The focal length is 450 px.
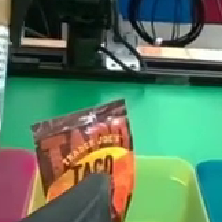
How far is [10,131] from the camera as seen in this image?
20.38 inches

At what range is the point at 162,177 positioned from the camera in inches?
14.44

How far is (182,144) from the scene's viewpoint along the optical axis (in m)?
0.515

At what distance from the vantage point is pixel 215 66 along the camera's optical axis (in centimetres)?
70.7

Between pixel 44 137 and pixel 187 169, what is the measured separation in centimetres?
12.3

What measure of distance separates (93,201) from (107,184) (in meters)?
0.014

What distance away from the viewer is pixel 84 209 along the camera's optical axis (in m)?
0.084

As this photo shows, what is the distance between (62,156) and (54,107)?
0.273 metres

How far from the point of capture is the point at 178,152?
0.499 meters

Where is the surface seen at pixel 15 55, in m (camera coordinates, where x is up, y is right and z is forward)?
(0.081, -0.136, 0.677)

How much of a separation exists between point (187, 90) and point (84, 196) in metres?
0.564

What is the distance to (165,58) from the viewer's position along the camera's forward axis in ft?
2.353

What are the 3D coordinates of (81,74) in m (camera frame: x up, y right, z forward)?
(0.052, -0.040, 0.653)

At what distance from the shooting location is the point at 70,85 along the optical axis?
2.079 ft

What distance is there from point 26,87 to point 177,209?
0.322 meters

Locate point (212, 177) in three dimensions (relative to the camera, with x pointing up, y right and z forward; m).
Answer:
(-0.056, 0.086, 0.365)

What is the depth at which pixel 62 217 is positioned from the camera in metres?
0.081
